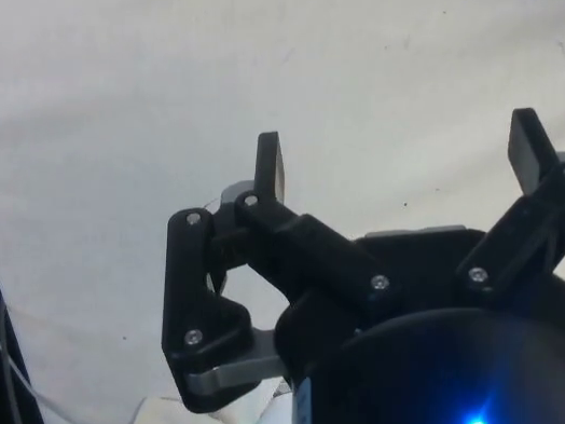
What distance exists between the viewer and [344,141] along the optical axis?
61.3 centimetres

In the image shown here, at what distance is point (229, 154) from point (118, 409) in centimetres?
41.2

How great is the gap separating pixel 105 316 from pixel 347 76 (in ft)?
1.297

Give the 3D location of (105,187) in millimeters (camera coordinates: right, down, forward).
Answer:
(-174, -24, 654)

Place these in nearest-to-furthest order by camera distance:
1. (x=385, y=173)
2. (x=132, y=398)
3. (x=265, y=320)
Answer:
(x=385, y=173), (x=265, y=320), (x=132, y=398)

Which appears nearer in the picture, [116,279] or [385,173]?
[385,173]

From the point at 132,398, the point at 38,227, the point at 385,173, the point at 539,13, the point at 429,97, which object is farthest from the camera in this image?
the point at 132,398

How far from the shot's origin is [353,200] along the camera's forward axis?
65.0cm

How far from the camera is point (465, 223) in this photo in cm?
66.1

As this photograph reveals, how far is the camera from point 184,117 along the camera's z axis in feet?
1.987

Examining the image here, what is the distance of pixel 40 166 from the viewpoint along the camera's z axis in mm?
644

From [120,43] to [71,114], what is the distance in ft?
0.286

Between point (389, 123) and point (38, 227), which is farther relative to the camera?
point (38, 227)

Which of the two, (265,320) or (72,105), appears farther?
(265,320)

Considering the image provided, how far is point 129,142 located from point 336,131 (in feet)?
0.637

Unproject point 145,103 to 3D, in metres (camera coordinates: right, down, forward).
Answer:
(-0.123, -0.098, 0.599)

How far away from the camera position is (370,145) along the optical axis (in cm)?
61.3

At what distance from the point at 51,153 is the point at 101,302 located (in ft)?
0.627

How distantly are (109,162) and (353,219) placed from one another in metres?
0.245

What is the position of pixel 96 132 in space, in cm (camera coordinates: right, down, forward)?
(-17.2, -7.4, 61.9)

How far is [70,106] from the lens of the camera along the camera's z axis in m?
0.605

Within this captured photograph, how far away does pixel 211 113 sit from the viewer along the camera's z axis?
1.976 ft

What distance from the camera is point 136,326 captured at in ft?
2.501
